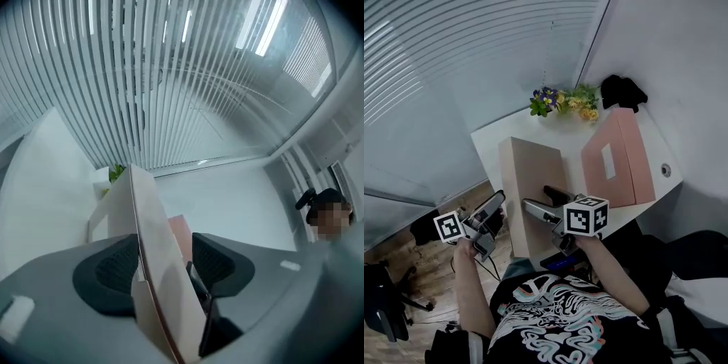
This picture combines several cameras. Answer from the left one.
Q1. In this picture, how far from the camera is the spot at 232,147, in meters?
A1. Somewhere near 0.713 meters.

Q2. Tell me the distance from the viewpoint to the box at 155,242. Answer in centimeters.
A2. The depth is 9.8 centimeters.

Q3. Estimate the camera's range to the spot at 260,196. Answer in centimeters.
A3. Approximately 121.6 centimeters.

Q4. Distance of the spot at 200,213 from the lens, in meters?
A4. 0.916 meters.

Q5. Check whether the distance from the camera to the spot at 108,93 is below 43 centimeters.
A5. yes

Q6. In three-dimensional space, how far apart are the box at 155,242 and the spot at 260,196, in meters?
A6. Roughly 1.508 meters in a straight line.

